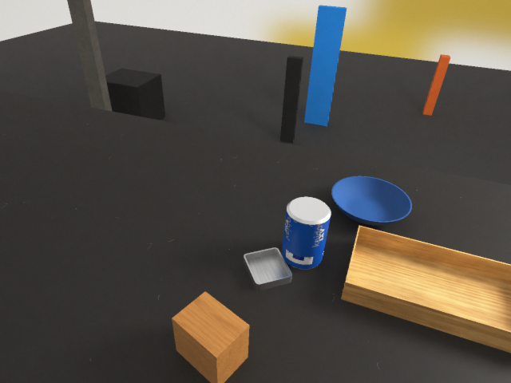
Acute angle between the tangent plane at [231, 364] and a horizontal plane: 90 degrees
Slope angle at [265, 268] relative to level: 0 degrees
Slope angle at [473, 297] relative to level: 0 degrees
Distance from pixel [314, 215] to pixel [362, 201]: 0.261 metres
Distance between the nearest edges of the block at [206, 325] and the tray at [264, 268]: 0.097 metres
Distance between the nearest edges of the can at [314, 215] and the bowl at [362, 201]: 0.090 metres
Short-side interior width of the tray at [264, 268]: 0.060 metres
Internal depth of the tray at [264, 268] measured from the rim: 0.013 metres
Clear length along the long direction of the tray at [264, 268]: 0.068 metres
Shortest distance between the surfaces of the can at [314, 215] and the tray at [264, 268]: 0.005 metres
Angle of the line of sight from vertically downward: 55 degrees
